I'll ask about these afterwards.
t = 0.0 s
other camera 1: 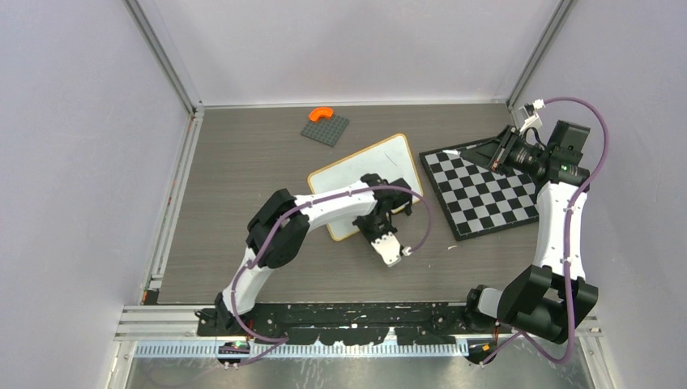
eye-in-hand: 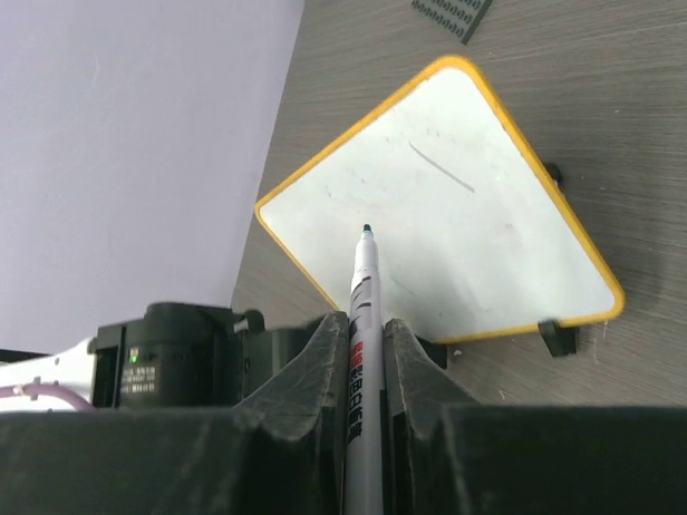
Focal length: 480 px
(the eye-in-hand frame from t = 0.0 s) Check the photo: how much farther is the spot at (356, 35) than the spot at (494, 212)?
43.1 centimetres.

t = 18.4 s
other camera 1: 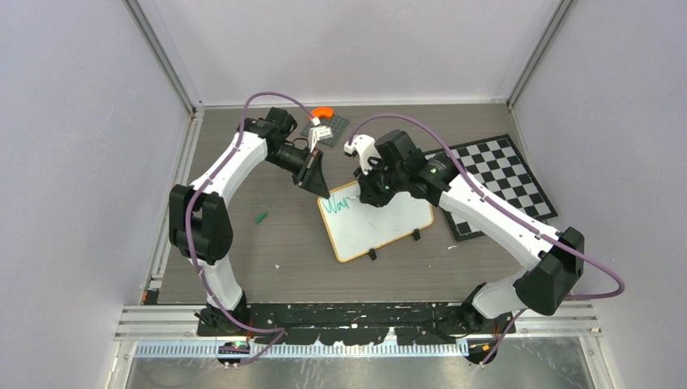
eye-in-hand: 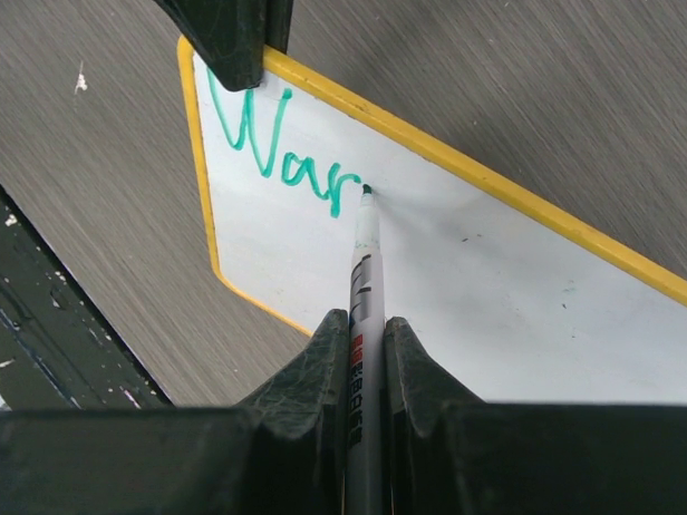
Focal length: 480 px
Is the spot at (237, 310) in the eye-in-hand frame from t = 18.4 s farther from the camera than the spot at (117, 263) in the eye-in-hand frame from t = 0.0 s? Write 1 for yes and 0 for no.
0

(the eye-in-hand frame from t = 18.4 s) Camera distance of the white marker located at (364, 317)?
13.4 centimetres.

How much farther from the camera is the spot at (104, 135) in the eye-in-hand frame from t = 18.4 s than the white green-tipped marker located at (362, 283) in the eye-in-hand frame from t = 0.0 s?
21.3 centimetres.

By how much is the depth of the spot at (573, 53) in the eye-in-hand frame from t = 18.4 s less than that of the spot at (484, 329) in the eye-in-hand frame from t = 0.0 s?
8.0 centimetres.

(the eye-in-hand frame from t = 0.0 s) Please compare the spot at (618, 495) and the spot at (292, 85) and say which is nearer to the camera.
The spot at (618, 495).

